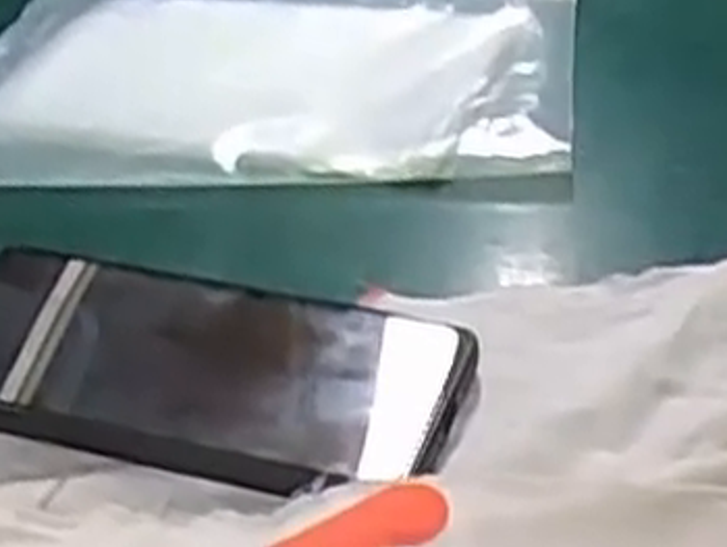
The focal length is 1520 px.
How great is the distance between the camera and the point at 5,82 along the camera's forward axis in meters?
0.641

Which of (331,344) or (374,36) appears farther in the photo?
(374,36)

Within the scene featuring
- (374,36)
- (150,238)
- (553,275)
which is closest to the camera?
(553,275)

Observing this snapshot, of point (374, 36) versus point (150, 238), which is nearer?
point (150, 238)

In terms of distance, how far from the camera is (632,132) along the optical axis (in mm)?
579

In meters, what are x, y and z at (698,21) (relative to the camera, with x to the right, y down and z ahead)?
(0.139, -0.104, 0.637)

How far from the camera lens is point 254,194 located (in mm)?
558

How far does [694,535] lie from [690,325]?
9.2 cm

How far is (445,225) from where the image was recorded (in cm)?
53.1

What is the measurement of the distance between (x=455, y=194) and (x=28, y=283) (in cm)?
15.8

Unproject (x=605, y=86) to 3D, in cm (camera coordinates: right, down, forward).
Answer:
(9.6, -7.4, 61.0)

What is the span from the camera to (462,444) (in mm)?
421

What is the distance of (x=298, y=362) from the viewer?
440 mm

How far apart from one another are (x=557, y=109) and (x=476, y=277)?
0.331 feet

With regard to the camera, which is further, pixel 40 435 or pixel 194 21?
pixel 194 21

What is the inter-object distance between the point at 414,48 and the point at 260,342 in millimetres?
220

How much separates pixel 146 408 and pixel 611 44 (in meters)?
0.302

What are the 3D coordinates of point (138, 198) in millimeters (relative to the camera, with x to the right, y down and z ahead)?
(-84, -28, 563)

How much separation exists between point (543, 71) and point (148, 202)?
159 mm

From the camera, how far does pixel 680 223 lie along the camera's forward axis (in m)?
0.519

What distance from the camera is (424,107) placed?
59.9 centimetres

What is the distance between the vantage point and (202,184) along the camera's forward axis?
0.564 meters

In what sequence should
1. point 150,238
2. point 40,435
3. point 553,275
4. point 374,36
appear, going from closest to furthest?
point 40,435, point 553,275, point 150,238, point 374,36
